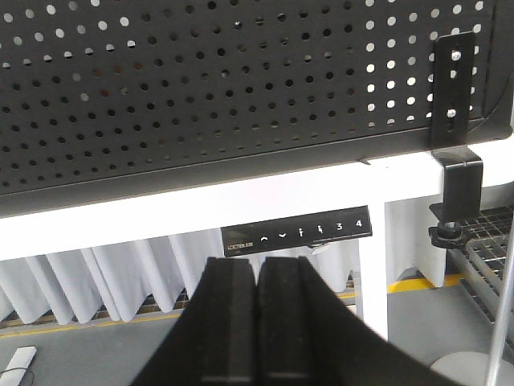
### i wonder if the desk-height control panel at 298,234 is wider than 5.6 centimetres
No.

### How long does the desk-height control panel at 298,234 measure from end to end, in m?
0.127

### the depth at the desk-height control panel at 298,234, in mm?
343

